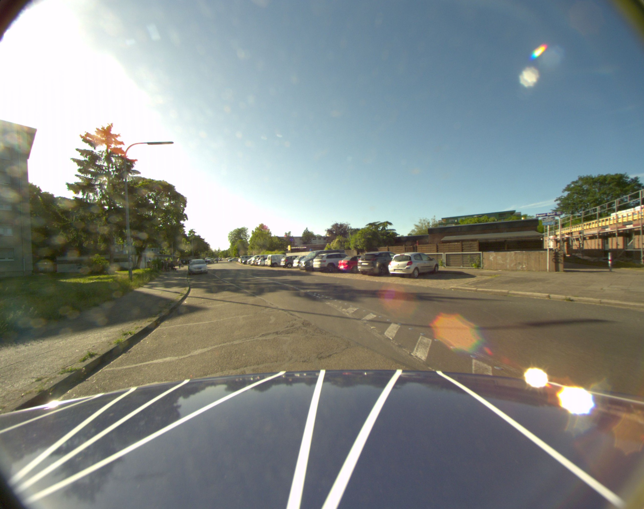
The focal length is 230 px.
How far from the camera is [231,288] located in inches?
480

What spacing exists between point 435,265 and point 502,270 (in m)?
3.84

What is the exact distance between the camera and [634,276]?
9.94 meters

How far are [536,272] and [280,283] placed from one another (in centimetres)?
1460

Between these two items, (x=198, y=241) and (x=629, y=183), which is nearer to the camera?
(x=629, y=183)

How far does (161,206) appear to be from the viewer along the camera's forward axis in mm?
29926

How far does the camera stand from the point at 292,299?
858 centimetres

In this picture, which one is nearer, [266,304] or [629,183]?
[266,304]

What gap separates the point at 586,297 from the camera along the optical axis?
22.9 feet

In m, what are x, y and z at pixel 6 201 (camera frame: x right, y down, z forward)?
(-33.27, -5.79, 23.73)

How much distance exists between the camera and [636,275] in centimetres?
1037

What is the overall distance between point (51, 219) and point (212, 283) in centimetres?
4308

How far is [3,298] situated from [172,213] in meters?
23.6

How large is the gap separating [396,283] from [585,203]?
2969 inches

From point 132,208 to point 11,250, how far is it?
39.1 ft

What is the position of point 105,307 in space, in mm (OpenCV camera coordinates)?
(-7487, 1721, 7774)

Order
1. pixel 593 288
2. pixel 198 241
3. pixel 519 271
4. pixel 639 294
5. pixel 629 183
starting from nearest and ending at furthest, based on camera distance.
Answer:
pixel 639 294
pixel 593 288
pixel 519 271
pixel 629 183
pixel 198 241

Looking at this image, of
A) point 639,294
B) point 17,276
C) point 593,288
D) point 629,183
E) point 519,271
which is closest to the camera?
point 639,294

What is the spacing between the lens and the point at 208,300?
904 cm

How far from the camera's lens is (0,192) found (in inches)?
921

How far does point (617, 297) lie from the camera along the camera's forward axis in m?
6.66

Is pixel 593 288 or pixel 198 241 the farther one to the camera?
pixel 198 241

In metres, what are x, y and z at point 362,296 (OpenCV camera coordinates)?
(1.48, 1.47, 8.47)
